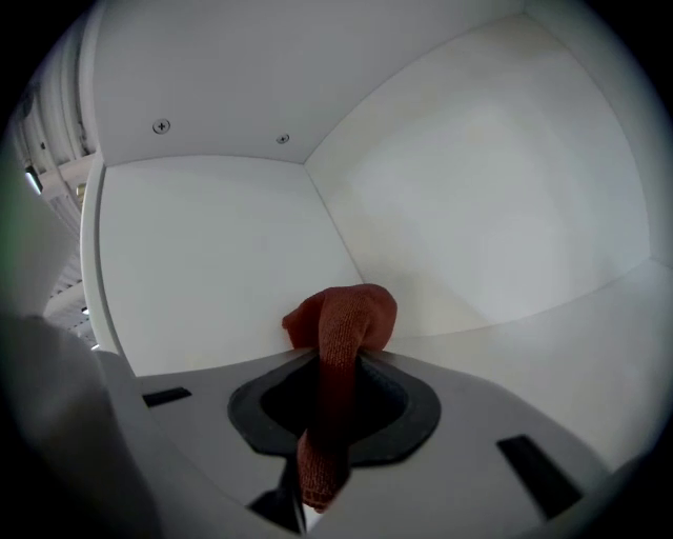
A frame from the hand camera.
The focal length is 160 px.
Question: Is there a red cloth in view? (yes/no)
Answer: Yes.

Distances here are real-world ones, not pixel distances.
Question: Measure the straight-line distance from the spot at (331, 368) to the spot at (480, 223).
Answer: 175mm.

